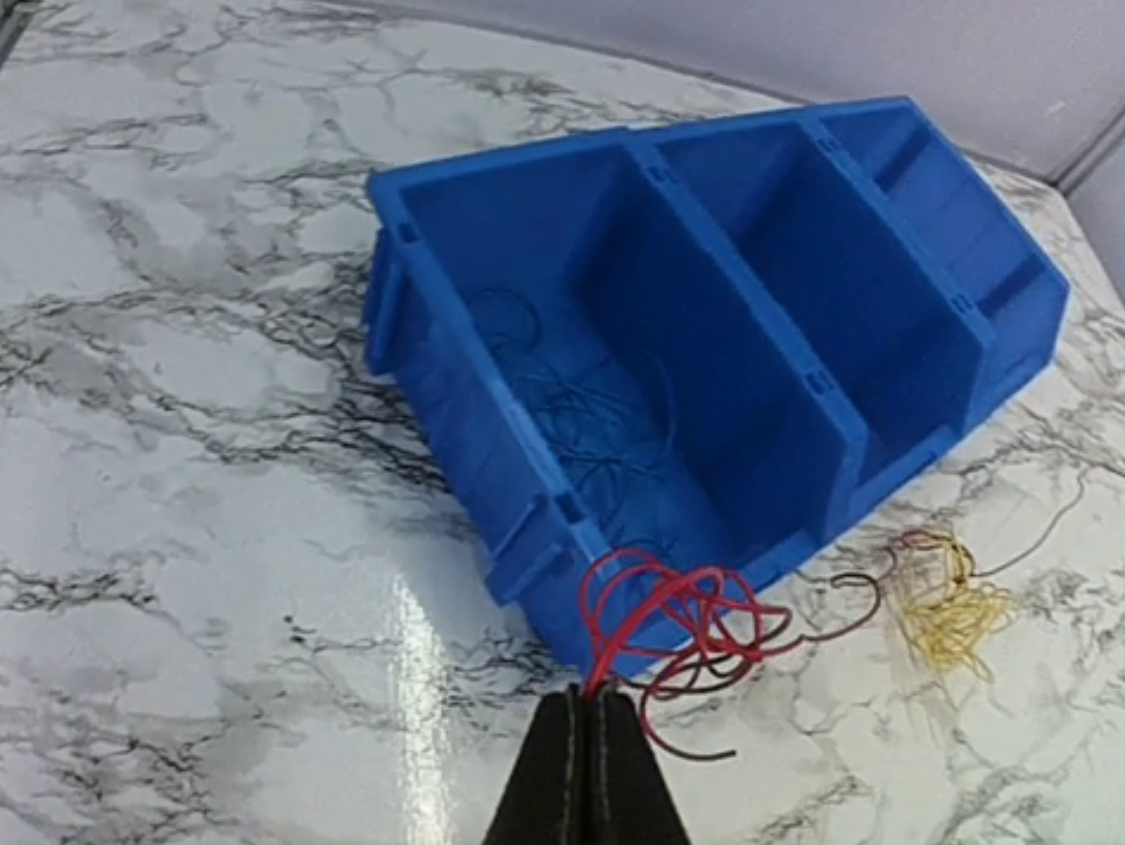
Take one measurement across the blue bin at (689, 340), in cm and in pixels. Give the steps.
Physical size ≈ 23.6 cm
Edges: (612, 131), (830, 536)
Size in the image = sqrt((830 - 612)^2 + (536 - 131)^2) = 460 px
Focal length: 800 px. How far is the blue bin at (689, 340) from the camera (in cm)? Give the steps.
Distance from the camera = focal length * physical size / size in the image = 800 * 23.6 / 460 = 41.0 cm
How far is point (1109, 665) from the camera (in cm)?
46.5
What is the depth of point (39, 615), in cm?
28.3
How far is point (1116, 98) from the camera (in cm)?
81.5
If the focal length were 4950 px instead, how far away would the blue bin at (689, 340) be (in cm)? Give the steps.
Distance from the camera = focal length * physical size / size in the image = 4950 * 23.6 / 460 = 254.0 cm
